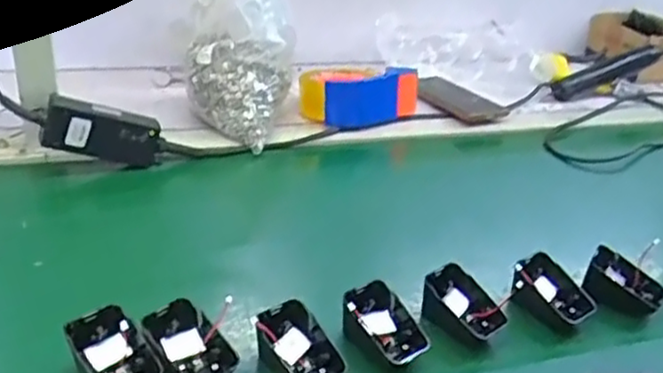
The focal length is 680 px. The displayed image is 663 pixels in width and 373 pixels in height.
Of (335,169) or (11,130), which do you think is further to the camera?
(335,169)

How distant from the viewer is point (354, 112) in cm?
88.6

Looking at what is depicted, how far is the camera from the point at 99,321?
479 millimetres

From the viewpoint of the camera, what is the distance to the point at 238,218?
832 mm

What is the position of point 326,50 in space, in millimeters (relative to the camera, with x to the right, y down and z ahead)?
(-10, -268, 1335)

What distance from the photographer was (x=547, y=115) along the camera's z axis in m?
1.023

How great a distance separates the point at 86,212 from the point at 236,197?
0.183 meters

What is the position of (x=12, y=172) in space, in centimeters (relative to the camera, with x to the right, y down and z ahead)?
(-35.1, -1.5, 75.1)

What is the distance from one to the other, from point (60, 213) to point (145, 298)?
0.129 metres

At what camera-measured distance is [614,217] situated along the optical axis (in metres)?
1.292

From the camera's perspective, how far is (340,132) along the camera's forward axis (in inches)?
34.67

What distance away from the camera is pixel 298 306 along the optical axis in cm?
51.1

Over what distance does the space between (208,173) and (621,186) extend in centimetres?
78.2

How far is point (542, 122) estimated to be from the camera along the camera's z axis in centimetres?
101.7

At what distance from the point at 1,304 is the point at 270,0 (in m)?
0.442

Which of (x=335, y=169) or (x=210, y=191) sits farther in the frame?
(x=335, y=169)

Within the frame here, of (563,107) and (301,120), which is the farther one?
(563,107)

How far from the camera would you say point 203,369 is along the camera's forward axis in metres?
0.482

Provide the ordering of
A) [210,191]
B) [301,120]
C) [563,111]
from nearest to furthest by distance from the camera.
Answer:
1. [210,191]
2. [301,120]
3. [563,111]

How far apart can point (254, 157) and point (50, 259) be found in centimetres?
26.4

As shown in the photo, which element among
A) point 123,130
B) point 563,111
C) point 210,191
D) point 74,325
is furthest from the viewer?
point 563,111

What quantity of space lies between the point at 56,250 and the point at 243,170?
0.239 metres

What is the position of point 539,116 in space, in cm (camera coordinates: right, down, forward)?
(30.8, -10.4, 101.2)
